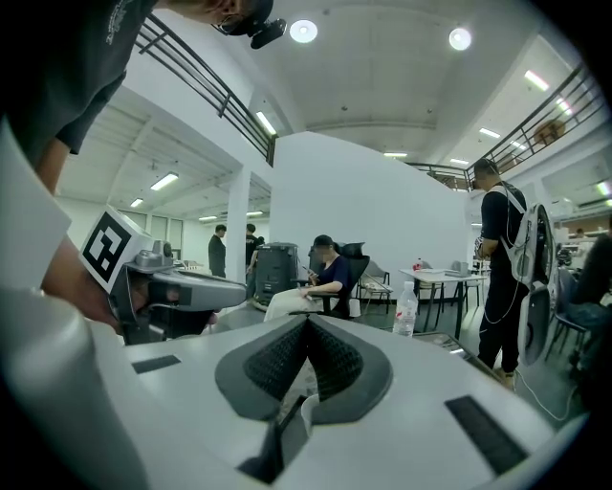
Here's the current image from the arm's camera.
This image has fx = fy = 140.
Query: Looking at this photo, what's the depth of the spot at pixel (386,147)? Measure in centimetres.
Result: I'd say 558.6 centimetres.
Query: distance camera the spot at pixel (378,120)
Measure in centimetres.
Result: About 420.6 centimetres from the camera.
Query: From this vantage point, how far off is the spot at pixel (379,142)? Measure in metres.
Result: 5.329 metres.
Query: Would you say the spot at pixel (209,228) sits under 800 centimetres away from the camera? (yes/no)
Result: yes
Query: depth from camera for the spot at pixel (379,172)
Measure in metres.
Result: Somewhere near 2.369 metres.
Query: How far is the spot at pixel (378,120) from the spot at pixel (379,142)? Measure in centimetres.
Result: Roughly 124.7 centimetres in a straight line.
